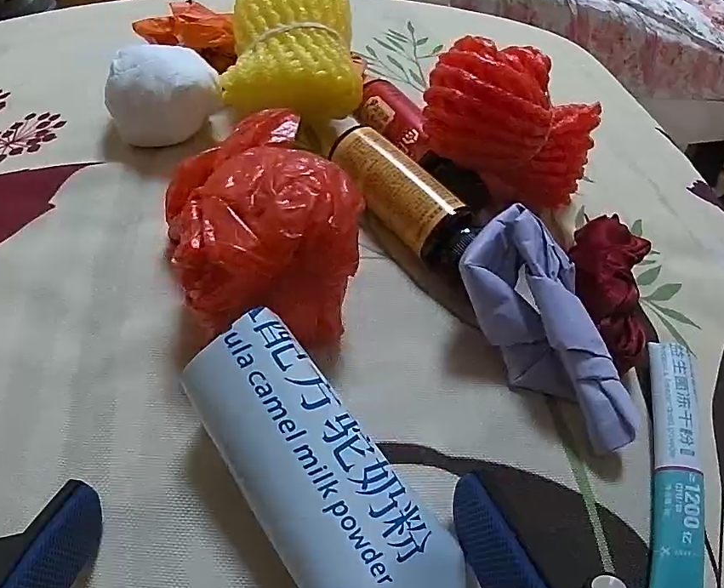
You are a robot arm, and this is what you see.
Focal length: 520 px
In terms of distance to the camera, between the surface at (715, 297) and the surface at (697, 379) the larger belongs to the surface at (715, 297).
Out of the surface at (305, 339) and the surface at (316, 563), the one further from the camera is the surface at (305, 339).
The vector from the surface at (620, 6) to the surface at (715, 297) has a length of 87 centimeters.
